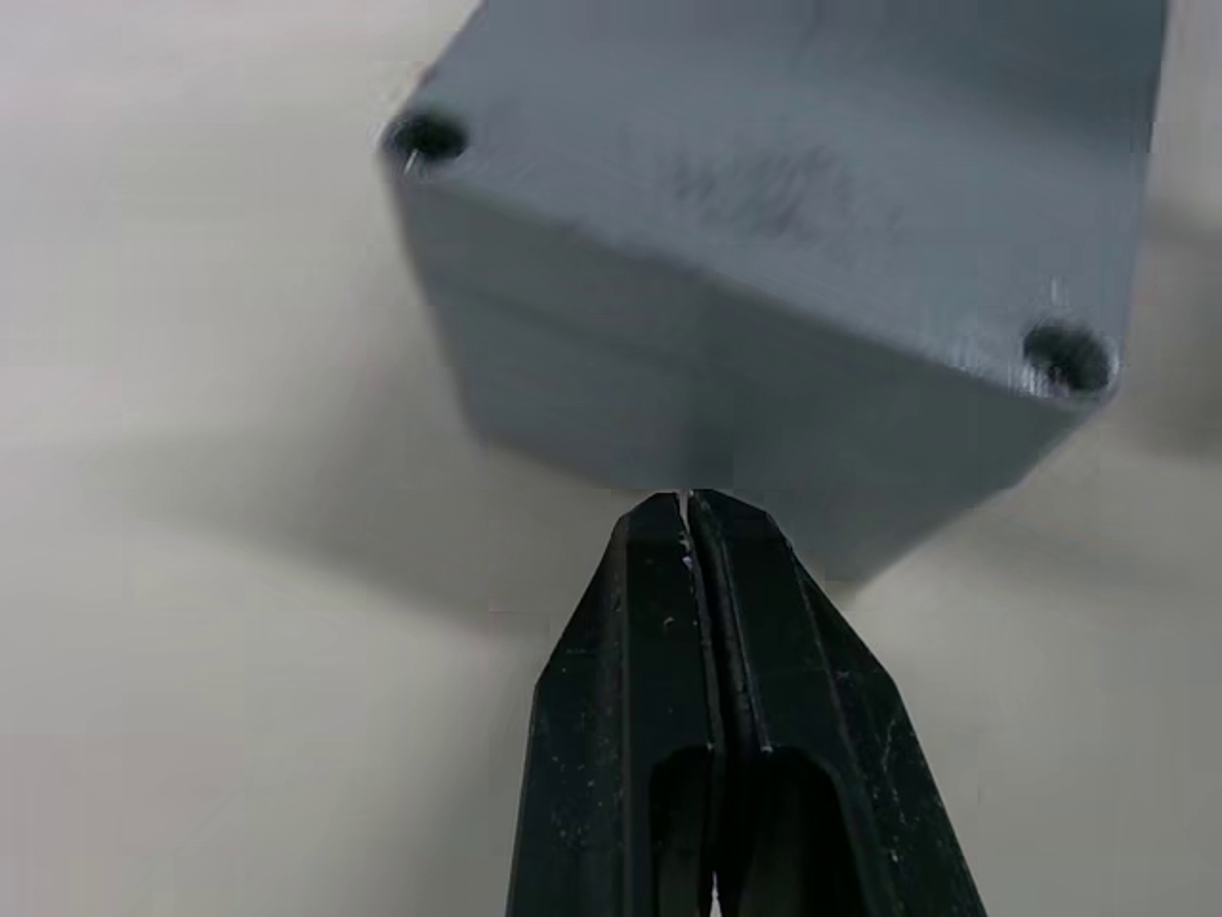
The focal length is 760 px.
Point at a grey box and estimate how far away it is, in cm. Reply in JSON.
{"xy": [795, 256], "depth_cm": 6.9}
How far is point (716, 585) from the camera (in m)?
0.071
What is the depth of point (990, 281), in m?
0.070
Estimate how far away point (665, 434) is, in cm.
9.5
